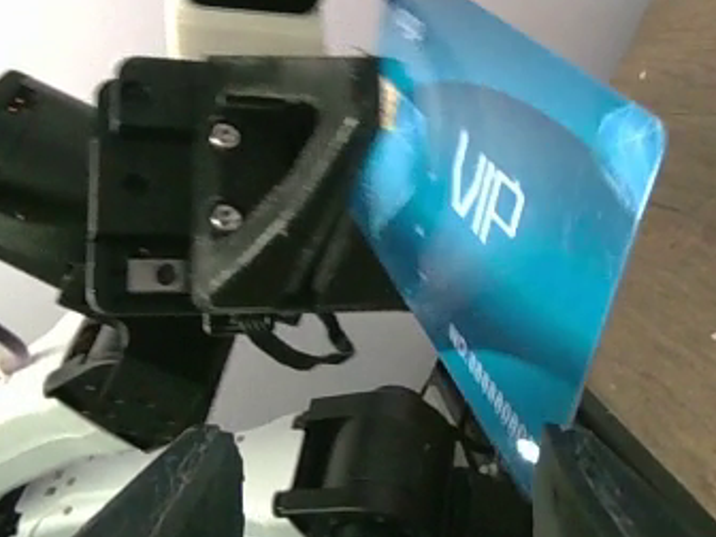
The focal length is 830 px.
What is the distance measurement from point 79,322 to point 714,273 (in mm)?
319

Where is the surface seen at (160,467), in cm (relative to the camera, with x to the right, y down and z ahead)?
(-1.9, 1.9, 8.2)

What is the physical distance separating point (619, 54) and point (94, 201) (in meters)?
0.603

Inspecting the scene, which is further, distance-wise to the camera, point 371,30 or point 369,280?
point 371,30

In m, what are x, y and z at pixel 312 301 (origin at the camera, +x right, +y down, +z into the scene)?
(-0.012, 0.008, 0.214)

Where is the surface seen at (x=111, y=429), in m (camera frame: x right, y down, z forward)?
(-0.109, 0.071, 0.380)

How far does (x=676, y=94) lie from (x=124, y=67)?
0.434 metres

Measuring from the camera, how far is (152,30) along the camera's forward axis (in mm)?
663

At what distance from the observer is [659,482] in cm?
41.7

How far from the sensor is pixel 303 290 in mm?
210

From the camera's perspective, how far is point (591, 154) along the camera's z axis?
3.64 inches

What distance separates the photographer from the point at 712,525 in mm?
373

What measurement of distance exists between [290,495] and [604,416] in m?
0.187

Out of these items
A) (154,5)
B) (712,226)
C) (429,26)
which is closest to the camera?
(429,26)

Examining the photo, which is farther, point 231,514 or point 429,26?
point 429,26

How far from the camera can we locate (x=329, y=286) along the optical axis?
209 mm

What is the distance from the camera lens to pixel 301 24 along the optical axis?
241 millimetres

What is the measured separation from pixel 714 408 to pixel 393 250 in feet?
0.977

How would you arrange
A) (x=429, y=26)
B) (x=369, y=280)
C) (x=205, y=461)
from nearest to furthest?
1. (x=205, y=461)
2. (x=429, y=26)
3. (x=369, y=280)

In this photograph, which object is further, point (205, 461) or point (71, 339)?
point (71, 339)

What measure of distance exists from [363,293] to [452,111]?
91 mm

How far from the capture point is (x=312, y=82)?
17.4cm

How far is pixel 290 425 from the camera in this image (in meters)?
0.460
